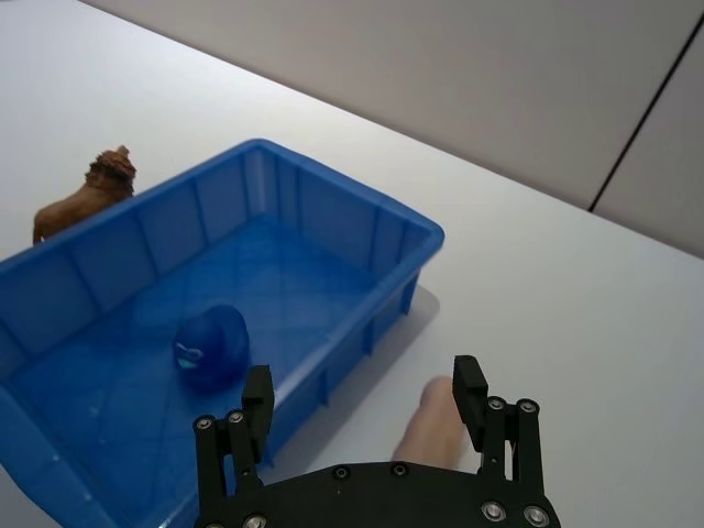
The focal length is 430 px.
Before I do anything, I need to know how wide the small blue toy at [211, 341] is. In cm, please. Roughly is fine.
About 5 cm, judging by the image.
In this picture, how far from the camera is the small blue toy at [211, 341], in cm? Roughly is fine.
Maybe 24 cm.
